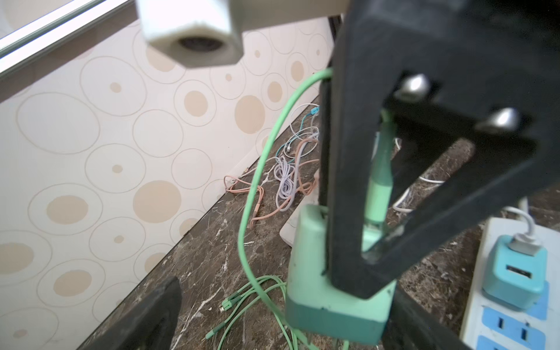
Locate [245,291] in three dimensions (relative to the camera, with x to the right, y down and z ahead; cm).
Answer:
(-5.3, 18.3, 32.8)

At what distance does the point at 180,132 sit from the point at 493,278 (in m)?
0.561

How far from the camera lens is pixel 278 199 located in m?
0.434

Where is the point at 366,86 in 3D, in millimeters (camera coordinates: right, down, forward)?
(20, -18, 44)

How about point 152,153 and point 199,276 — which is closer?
point 199,276

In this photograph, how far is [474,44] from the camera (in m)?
0.038

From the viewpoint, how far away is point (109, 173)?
1.391 ft

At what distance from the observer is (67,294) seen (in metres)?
0.425

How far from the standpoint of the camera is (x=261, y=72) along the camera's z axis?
58.1 centimetres

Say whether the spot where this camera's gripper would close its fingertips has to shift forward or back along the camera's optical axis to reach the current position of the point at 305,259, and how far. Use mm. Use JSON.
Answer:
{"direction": "back", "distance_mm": 20}

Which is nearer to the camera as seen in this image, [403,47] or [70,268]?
[403,47]

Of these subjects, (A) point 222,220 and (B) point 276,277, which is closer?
(B) point 276,277

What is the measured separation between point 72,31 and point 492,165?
0.525 metres

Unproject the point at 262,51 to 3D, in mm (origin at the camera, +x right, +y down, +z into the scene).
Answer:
(-42, -334, 566)

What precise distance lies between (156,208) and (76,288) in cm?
22.0

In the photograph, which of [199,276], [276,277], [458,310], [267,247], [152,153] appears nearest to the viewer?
[458,310]

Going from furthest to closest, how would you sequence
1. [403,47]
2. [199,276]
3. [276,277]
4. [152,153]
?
1. [152,153]
2. [199,276]
3. [276,277]
4. [403,47]

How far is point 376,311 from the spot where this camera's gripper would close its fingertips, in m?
0.043

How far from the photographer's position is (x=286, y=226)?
336 mm

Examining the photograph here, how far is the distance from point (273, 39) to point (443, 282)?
634mm

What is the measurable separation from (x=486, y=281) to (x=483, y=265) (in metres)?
0.035

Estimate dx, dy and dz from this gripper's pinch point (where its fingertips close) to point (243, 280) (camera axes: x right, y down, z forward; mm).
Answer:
(-58, 122, 249)

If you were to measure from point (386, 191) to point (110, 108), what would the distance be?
1.706 ft

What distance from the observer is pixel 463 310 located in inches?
7.85

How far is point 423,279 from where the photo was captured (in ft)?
0.754

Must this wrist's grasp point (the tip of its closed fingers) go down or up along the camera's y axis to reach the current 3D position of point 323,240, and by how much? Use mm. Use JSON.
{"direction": "up", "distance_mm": 29}

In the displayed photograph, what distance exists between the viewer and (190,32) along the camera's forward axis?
0.196ft
